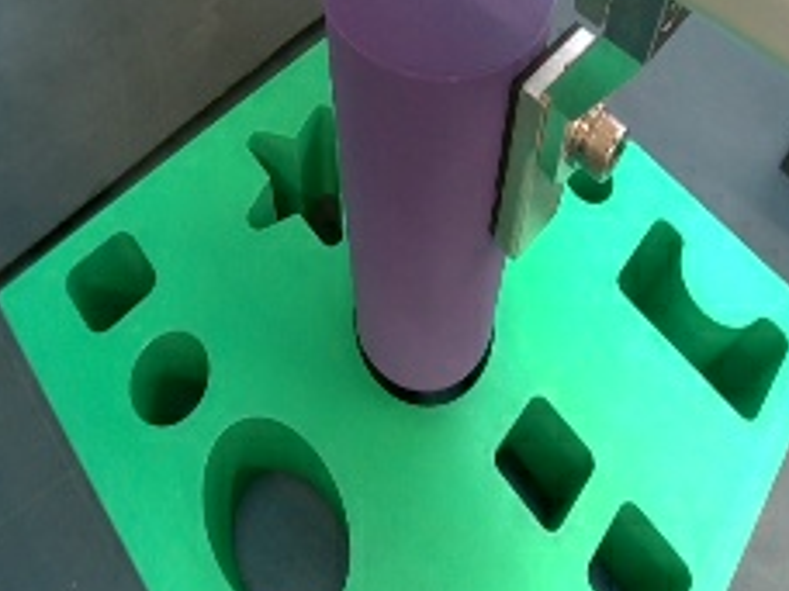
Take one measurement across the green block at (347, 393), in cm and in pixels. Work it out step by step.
Physical size ≈ 26.9 cm
Edges: (12, 285), (753, 524)
Size in the image = √((753 - 12)² + (524 - 285)²) = 779 px
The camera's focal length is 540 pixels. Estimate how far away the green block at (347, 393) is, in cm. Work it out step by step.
Distance from the camera = focal length · physical size / size in the image = 540 · 26.9 / 779 = 18.6 cm
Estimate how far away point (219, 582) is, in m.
0.161
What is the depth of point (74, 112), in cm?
25.3
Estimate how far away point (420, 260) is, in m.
0.133
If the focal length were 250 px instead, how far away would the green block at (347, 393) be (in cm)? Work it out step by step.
Distance from the camera = focal length · physical size / size in the image = 250 · 26.9 / 779 = 8.6 cm
